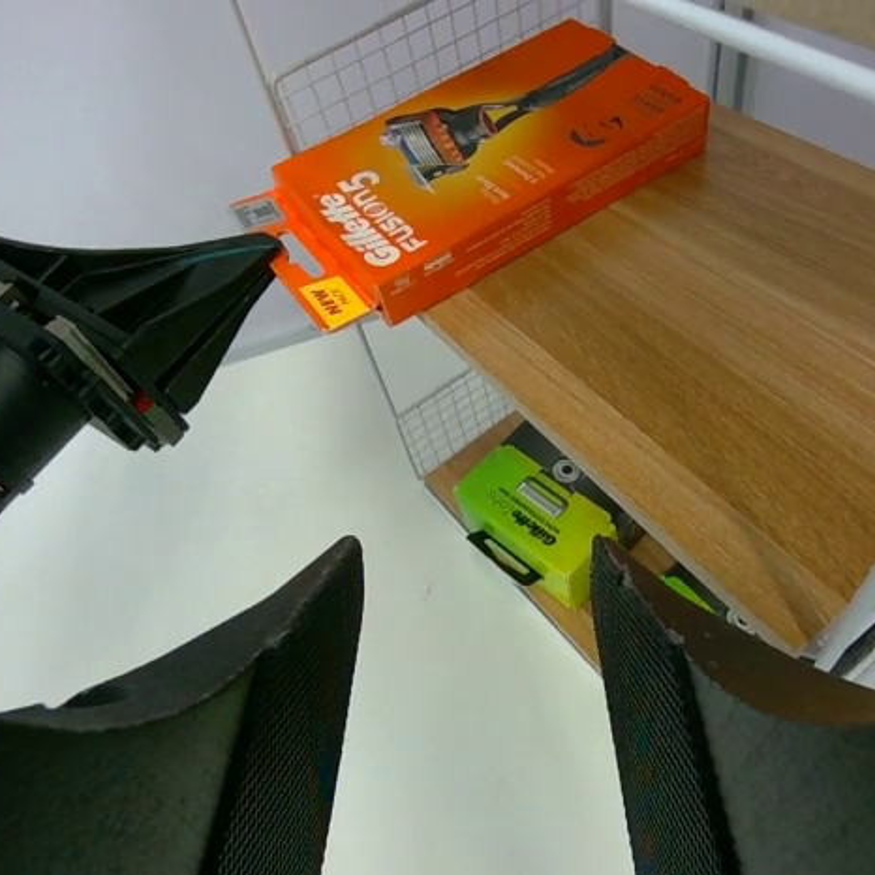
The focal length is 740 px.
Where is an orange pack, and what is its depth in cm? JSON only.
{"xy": [412, 205], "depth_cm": 30.2}
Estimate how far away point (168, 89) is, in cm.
51.2
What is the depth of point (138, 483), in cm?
61.1
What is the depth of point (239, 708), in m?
0.075
